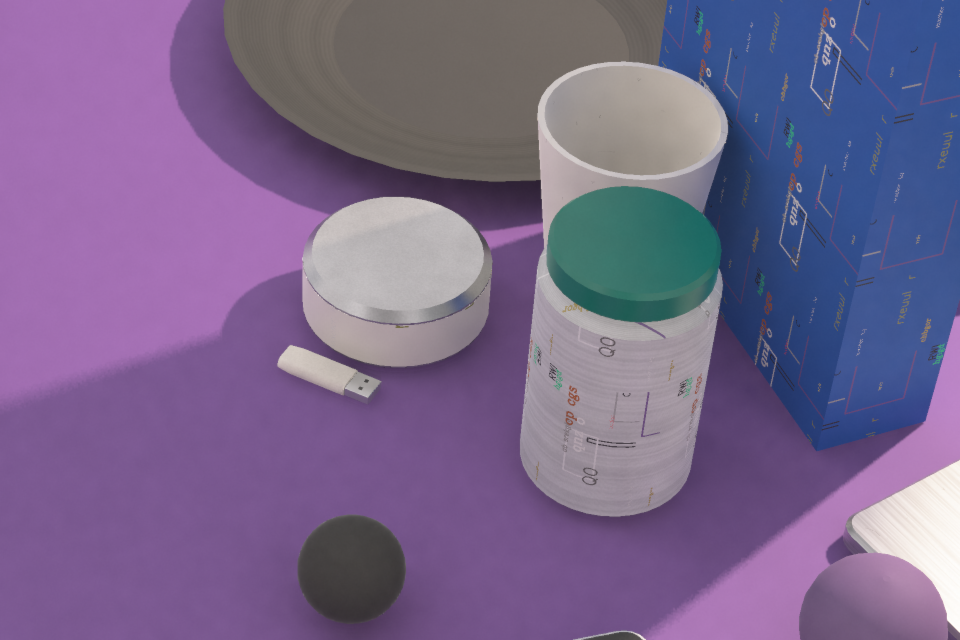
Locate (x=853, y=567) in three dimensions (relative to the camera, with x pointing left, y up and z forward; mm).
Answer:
(-142, -94, 831)

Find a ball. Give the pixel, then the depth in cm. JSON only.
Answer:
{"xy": [351, 569], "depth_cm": 83.7}

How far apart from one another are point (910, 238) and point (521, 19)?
13.82 inches

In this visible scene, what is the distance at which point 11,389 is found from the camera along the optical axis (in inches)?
37.36

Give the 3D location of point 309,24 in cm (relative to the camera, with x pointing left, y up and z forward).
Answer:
(8.9, 15.5, 114.4)

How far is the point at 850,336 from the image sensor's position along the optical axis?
903 mm

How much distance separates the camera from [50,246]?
1.018 metres

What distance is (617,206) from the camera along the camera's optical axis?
0.864 m

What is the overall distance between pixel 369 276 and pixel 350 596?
0.177 metres

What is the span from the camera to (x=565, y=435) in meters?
0.883

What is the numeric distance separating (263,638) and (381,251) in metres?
0.200

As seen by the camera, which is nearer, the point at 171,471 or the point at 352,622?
the point at 352,622

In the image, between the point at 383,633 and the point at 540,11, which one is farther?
the point at 540,11

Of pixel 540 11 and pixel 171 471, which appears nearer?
pixel 171 471

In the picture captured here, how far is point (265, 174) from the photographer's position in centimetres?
106.5

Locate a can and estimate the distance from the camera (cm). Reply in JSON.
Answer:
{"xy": [396, 282], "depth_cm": 96.1}

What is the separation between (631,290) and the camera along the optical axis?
82.9 cm

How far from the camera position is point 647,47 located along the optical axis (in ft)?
3.768

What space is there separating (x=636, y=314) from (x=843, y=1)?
5.70 inches
